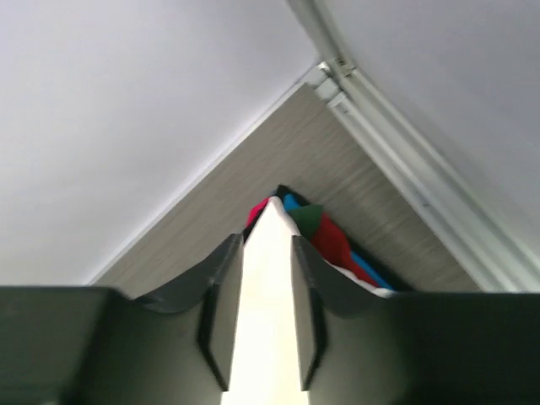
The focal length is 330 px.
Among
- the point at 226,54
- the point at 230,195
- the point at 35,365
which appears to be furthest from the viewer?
the point at 230,195

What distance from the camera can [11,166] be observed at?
338mm

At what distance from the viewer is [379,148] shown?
397 mm

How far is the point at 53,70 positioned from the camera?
0.940 feet

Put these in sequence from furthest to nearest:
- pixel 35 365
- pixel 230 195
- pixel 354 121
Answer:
pixel 230 195 → pixel 354 121 → pixel 35 365

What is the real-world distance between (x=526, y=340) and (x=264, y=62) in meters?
0.424

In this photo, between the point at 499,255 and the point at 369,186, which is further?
the point at 369,186

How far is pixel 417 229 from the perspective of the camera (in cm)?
36.0

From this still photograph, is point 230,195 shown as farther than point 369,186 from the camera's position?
Yes

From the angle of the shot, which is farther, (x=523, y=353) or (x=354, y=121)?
(x=354, y=121)

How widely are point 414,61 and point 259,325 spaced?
25.5cm

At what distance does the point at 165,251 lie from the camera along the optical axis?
519 millimetres

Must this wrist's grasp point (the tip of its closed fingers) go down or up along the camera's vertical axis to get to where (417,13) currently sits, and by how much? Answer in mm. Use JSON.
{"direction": "up", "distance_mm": 125}

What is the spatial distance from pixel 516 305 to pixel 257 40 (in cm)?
40.0

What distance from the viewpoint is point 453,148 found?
12.11 inches

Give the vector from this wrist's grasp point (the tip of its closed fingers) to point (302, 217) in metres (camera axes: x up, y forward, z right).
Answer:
(0.003, 0.168, 0.033)

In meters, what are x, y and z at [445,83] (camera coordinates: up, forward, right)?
(0.080, 0.220, 0.117)

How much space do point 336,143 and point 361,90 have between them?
3.24 inches

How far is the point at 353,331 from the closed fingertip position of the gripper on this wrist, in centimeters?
10.4

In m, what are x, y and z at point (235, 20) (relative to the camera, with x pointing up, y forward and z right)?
(0.190, 0.343, -0.037)

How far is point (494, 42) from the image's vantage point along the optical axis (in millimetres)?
145

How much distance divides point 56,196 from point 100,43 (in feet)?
0.676

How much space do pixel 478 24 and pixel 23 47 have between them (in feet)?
1.037

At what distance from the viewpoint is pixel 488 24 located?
0.458 ft

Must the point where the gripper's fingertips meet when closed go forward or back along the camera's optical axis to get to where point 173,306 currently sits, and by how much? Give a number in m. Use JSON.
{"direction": "back", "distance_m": 0.083}

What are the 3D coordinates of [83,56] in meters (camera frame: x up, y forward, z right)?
(0.130, 0.291, -0.167)

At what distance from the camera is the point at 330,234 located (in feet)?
1.016
